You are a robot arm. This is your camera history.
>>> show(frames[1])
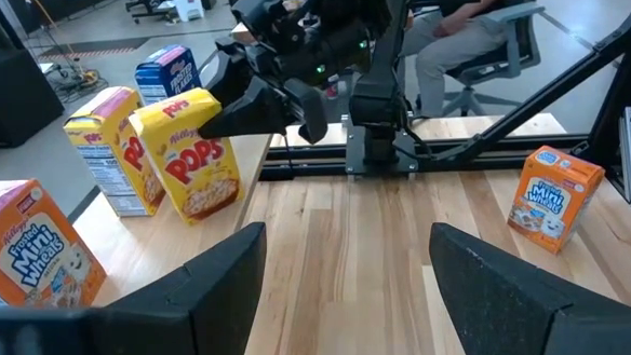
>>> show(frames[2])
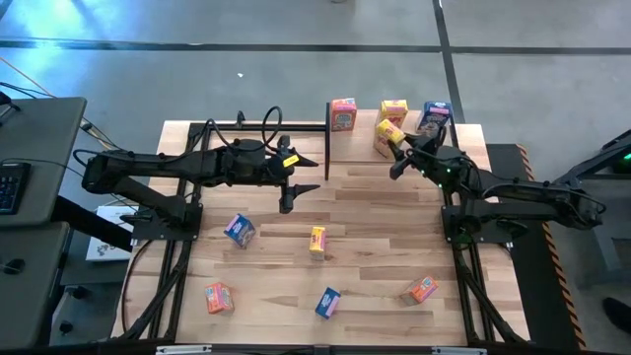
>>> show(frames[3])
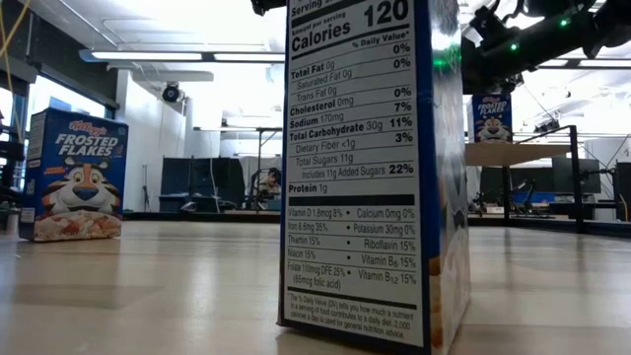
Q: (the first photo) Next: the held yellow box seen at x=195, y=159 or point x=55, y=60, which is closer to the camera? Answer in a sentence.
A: Of the held yellow box seen at x=195, y=159 and point x=55, y=60, the shallower in depth is the held yellow box seen at x=195, y=159.
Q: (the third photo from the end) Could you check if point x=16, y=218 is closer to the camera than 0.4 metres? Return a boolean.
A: true
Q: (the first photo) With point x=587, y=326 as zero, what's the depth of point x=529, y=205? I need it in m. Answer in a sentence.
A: The distance from the camera to point x=529, y=205 minus the distance to point x=587, y=326 comes out to 0.412 metres.
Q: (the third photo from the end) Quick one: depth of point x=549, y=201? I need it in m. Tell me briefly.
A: Point x=549, y=201 has a depth from the camera of 0.435 metres.
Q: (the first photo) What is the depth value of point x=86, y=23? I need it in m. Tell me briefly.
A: The picture puts point x=86, y=23 at a depth of 5.269 metres.
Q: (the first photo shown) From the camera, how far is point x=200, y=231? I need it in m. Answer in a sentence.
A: Seen from the camera, point x=200, y=231 lies at a depth of 0.368 metres.
